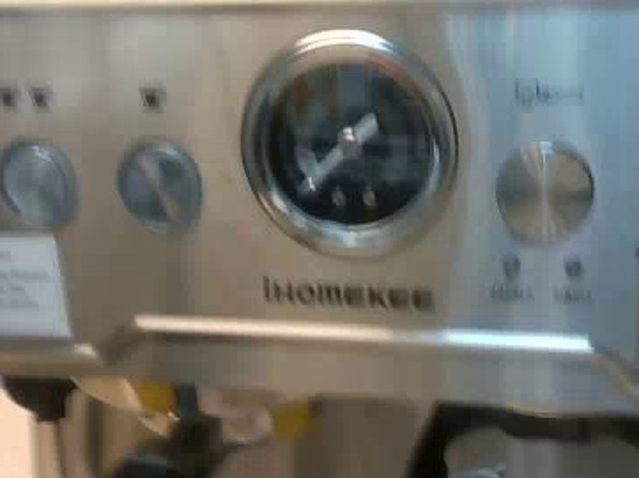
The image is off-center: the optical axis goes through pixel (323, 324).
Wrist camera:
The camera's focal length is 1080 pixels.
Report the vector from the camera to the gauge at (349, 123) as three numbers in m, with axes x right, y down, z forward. (0.006, -0.044, 0.236)
